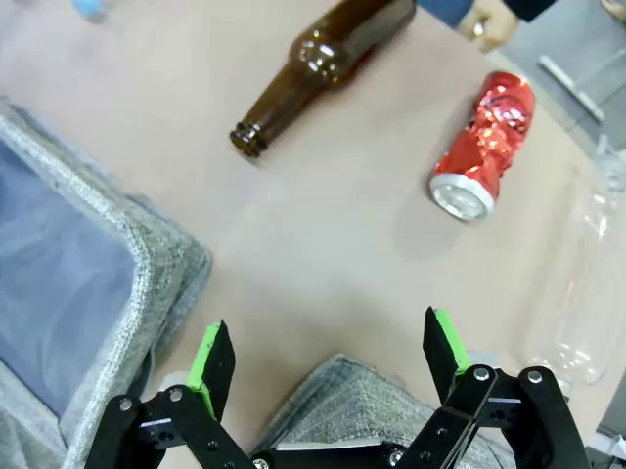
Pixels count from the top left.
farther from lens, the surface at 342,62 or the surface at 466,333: the surface at 466,333
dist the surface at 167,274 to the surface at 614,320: 17.0 inches
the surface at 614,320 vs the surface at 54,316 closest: the surface at 54,316
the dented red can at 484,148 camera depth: 9.1 inches
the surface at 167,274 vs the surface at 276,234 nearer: the surface at 167,274
